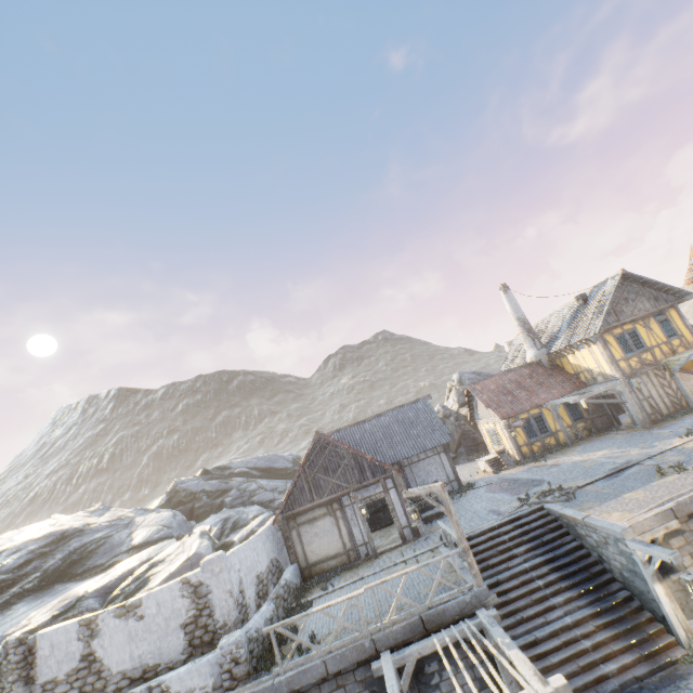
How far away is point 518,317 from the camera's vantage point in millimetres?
26594

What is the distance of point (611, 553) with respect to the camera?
11.1 metres

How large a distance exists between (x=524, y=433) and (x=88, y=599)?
2468cm

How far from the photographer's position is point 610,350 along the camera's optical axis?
20.8 metres

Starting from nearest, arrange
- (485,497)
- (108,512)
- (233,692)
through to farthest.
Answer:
(233,692) < (485,497) < (108,512)

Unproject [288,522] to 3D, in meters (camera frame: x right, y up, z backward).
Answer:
(-2.65, -8.05, -15.85)

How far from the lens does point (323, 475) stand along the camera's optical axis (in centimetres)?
1611

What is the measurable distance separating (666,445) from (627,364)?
20.8ft

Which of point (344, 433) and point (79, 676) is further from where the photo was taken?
point (344, 433)

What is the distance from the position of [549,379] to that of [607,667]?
58.0ft

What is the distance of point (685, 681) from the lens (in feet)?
28.8

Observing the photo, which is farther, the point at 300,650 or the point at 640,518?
the point at 640,518

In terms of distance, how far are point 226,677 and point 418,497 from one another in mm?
12006

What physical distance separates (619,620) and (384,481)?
892 centimetres

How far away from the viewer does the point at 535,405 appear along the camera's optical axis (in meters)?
22.6

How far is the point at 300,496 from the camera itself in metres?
15.9

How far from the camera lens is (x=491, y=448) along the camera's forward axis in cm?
2573

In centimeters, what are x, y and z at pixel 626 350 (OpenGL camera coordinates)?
(1688, -23, -2089)

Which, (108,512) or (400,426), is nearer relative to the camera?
(400,426)

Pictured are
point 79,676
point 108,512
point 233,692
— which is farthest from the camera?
point 108,512

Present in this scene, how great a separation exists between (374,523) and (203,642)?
1078cm

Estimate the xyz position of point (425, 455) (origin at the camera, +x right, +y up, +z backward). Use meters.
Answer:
(4.93, -6.83, -21.75)

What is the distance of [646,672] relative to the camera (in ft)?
30.4
